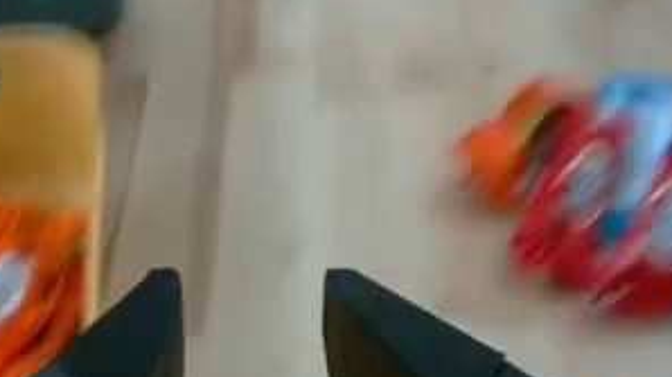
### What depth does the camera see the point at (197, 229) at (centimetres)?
32.1

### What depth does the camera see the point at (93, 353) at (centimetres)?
7.3

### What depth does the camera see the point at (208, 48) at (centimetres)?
40.0

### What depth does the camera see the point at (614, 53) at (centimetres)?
41.1

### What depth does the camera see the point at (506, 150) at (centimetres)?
33.3

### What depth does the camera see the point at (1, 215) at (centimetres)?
27.2

